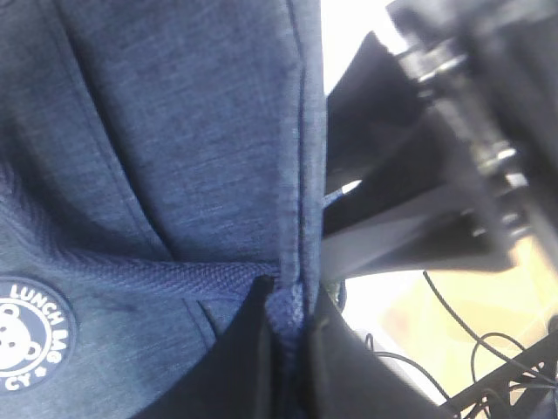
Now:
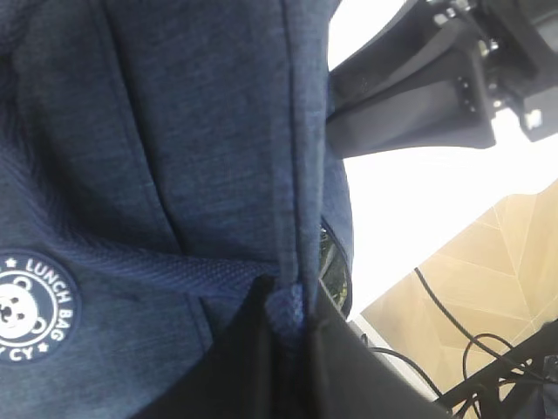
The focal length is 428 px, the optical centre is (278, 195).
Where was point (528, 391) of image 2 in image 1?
[540, 396]
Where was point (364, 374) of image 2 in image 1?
on the gripper
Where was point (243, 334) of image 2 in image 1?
on the gripper
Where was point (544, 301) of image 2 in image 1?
[552, 295]
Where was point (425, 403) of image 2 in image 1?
on the gripper
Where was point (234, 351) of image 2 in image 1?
on the gripper
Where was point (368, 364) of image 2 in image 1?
on the gripper
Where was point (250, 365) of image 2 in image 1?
on the gripper
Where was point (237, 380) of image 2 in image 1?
on the gripper
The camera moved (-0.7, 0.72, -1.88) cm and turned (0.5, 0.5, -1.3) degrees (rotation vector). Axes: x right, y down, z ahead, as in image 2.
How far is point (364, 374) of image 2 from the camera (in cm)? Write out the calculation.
Same point in image 1: it moves with the camera, so can't triangulate
Estimated depth ≈ 7.3 cm
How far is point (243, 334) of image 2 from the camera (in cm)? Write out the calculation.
Same point in image 1: it moves with the camera, so can't triangulate
Estimated depth ≈ 8.7 cm
